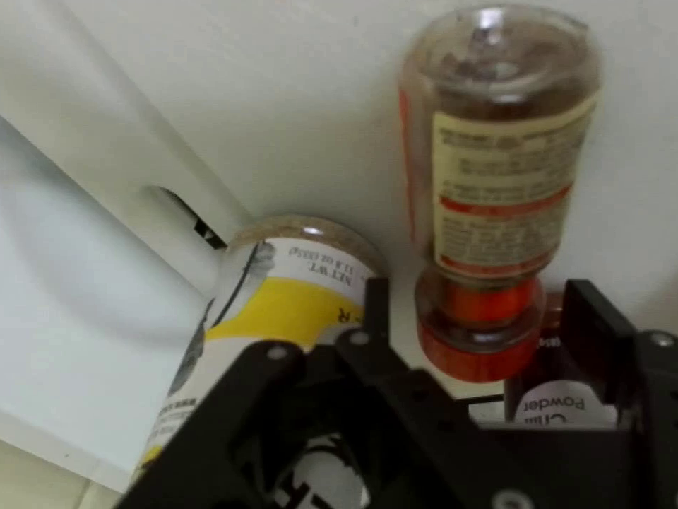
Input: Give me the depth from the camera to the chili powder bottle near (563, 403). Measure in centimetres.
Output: 16.2 cm
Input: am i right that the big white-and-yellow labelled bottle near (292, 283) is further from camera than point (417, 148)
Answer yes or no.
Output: yes
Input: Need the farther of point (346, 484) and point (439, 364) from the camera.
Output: point (439, 364)
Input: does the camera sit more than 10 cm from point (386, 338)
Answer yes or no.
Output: yes
